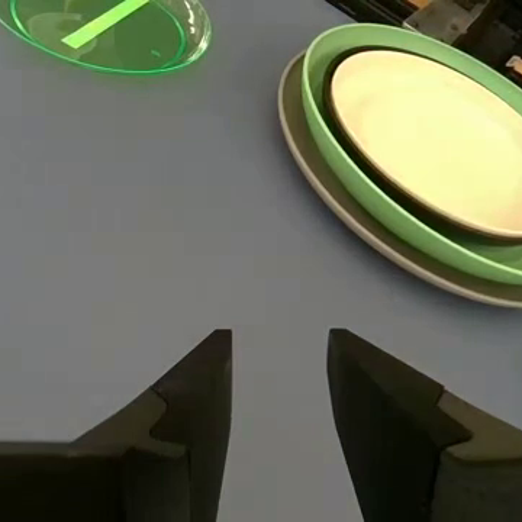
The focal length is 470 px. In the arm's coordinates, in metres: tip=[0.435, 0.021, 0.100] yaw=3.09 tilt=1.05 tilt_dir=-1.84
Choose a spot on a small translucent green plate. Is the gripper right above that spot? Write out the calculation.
Small translucent green plate: at (125, 36)
Spot straight below the gripper: (173, 465)
Offset right in the image ≈ -0.061 m
Offset up in the image ≈ 0.285 m
Image right, in the arm's axes = (cos(yaw), sin(yaw)) = (cos(3.09), sin(3.09)) = (-0.999, 0.052)
Image up, in the arm's axes = (-sin(yaw), cos(yaw)) = (-0.052, -0.999)
Move = offset right × image right + offset up × image up = -0.061 × (-0.999, 0.052) + 0.285 × (-0.052, -0.999) = (0.046, -0.288) m
Goal = tip + move = (0.435, 0.021) + (0.046, -0.288) = (0.481, -0.267) m
Length of the move = √(0.046² + (-0.288)²) = 0.292 m
Lined up (within 0.02 m)? 0.292 ≥ 0.02, so no
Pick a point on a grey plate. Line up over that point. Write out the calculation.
Grey plate: at (499, 295)
Spot straight below the gripper: (173, 465)
Offset right in the image ≈ 0.184 m
Offset up in the image ≈ 0.105 m
Image right, in the arm's axes = (cos(yaw), sin(yaw)) = (cos(3.09), sin(3.09)) = (-0.999, 0.052)
Image up, in the arm's axes = (-sin(yaw), cos(yaw)) = (-0.052, -0.999)
Move = offset right × image right + offset up × image up = 0.184 × (-0.999, 0.052) + 0.105 × (-0.052, -0.999) = (-0.189, -0.095) m
Goal = tip + move = (0.435, 0.021) + (-0.189, -0.095) = (0.246, -0.074) m
Length of the move = √((-0.189)² + (-0.095)²) = 0.212 m
Lined up before the move (within 0.02 m)? 0.212 ≥ 0.02, so no
